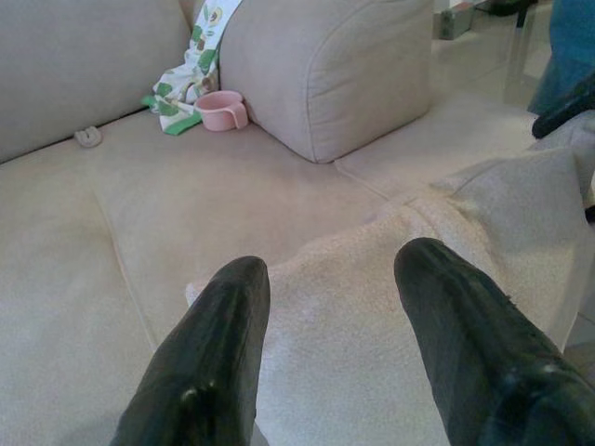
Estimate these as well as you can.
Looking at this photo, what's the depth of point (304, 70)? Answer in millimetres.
433 mm
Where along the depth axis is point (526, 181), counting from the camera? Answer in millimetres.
227 mm
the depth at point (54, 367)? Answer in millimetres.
332 mm
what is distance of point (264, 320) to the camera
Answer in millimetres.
94 mm
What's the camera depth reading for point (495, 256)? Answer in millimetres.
212 mm
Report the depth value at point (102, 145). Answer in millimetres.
638 mm
